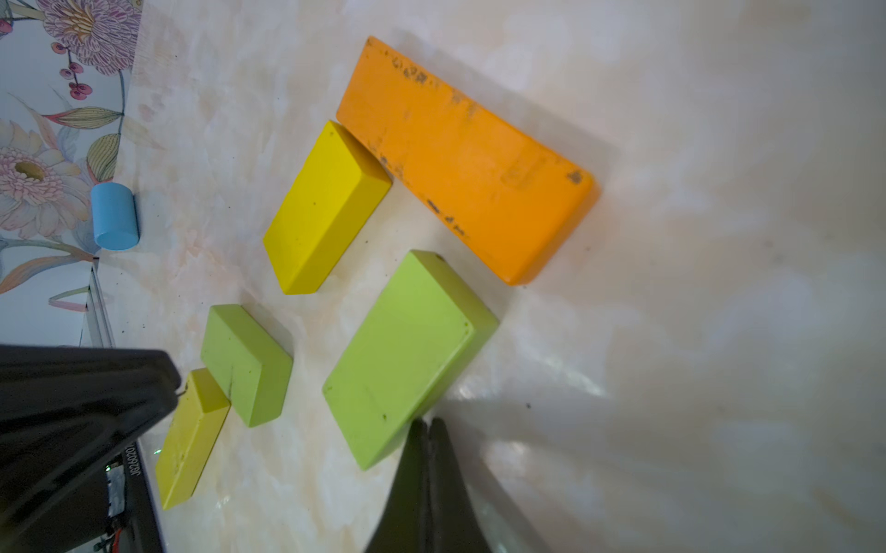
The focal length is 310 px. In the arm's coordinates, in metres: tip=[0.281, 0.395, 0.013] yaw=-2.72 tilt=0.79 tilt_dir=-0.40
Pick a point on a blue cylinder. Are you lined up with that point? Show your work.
Blue cylinder: at (114, 217)
Where the gripper would land if lowered vertically: (441, 440)
Offset right in the picture ≈ -0.351 m
Offset up in the picture ≈ 0.107 m
Picture right, in the arm's axes = (cos(yaw), sin(yaw)) = (cos(-2.72), sin(-2.72)) = (-0.912, -0.409)
Picture up, in the arm's axes = (-sin(yaw), cos(yaw)) = (0.409, -0.912)
Move = offset right × picture right + offset up × picture up = -0.351 × (-0.912, -0.409) + 0.107 × (0.409, -0.912) = (0.364, 0.046) m
Target = tip + move = (0.281, 0.395) + (0.364, 0.046) = (0.645, 0.441) m
Distance to move = √(0.364² + 0.046²) = 0.367 m
Lined up (within 0.02 m)? 0.367 ≥ 0.02, so no
